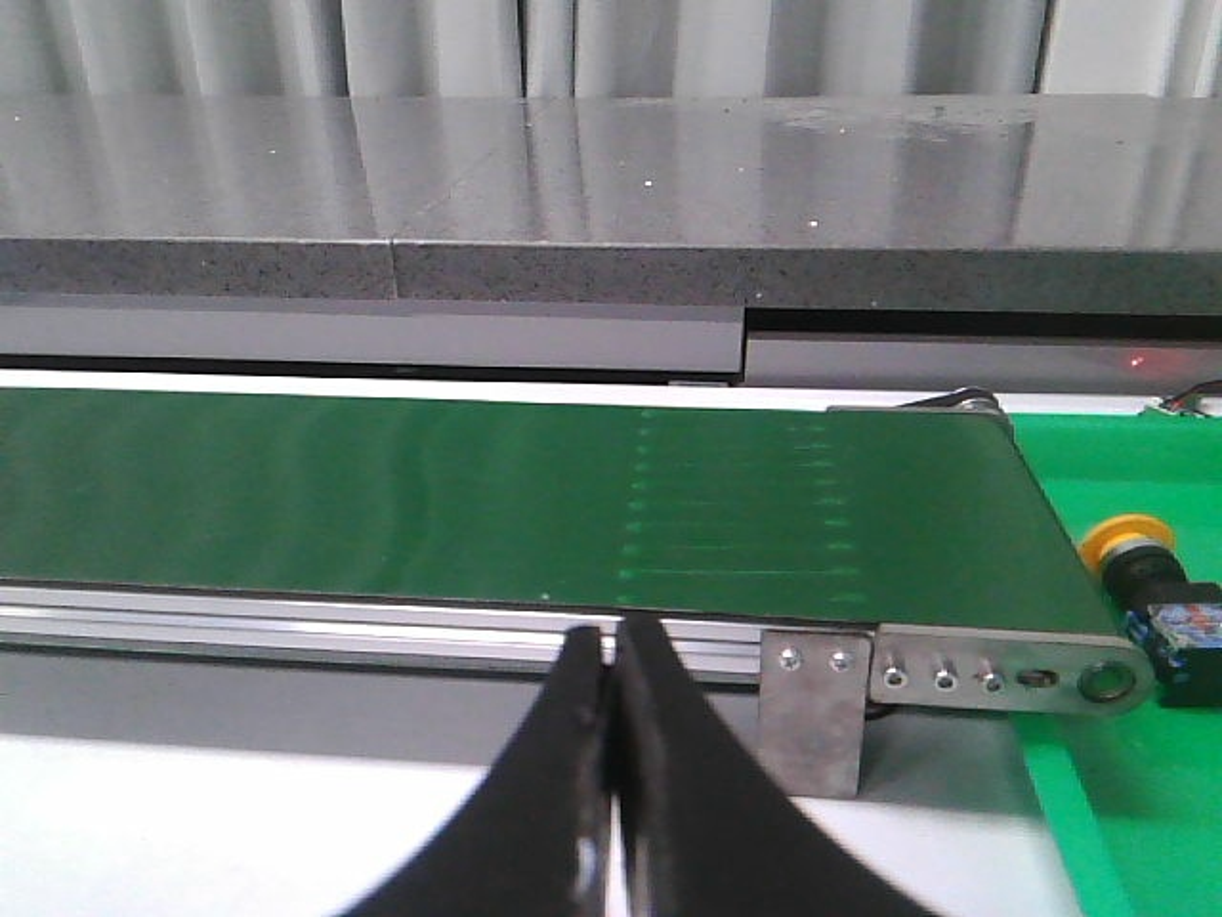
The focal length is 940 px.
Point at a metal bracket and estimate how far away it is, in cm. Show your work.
Pixel: (812, 669)
Endpoints: (761, 713), (864, 715)
Span in the image = √((864 − 761)² + (715 − 713)²) = 103 px
Actual span ≈ 3.2 cm
Distance from the camera = focal length × actual span ÷ span in the image = 940 × 3.2 ÷ 103 = 29.2 cm
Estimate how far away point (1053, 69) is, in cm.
108.7
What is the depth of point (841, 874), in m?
0.065
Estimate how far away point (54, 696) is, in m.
0.370
